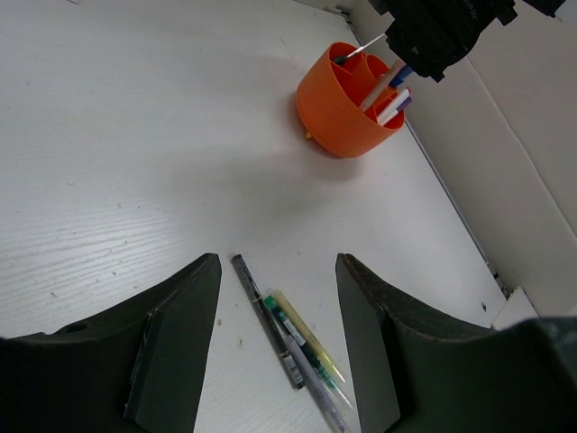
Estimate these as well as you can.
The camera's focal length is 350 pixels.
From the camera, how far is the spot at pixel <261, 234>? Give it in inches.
15.3 in
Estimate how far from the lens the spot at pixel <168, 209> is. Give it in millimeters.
335 mm
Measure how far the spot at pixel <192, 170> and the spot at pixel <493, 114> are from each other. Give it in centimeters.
61.7 cm
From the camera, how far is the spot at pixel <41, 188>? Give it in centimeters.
27.7 cm
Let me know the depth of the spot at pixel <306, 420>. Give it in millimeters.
327 mm
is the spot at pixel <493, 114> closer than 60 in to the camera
yes
